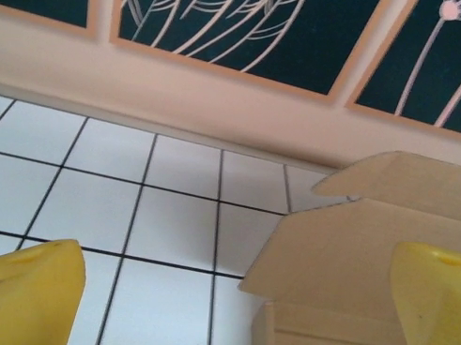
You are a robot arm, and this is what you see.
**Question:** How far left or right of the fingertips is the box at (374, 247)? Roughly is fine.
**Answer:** right 10 cm

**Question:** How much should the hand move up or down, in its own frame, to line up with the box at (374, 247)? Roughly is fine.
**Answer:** down 13 cm

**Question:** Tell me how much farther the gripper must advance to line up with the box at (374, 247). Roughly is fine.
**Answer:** 14 cm

